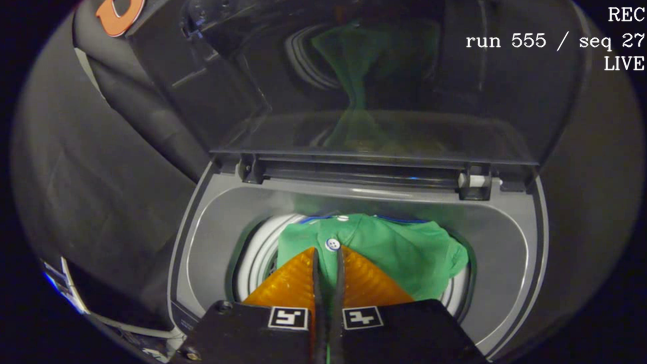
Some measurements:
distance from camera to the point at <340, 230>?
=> 14.8 cm
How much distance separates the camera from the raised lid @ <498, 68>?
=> 8.6 cm
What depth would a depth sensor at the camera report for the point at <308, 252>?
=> 13.1 cm
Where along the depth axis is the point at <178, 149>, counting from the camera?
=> 77.1 cm
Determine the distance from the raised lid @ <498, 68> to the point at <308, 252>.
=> 19.4 cm
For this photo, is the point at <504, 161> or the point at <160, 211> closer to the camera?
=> the point at <504, 161>
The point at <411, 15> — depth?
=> 7.6 cm
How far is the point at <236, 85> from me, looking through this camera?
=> 14.9 cm
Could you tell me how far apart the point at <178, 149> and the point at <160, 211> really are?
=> 37.9 cm
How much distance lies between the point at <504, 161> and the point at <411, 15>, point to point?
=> 15.7 cm
